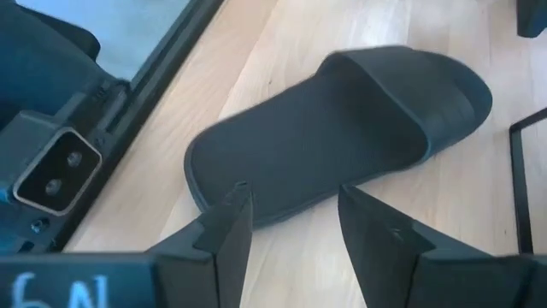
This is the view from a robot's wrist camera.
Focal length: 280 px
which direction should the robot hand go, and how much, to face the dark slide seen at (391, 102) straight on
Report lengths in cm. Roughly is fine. Roughly 8 centimetres right and 2 centimetres up.
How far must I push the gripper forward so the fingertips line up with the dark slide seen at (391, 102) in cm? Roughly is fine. That'd be 11 centimetres.
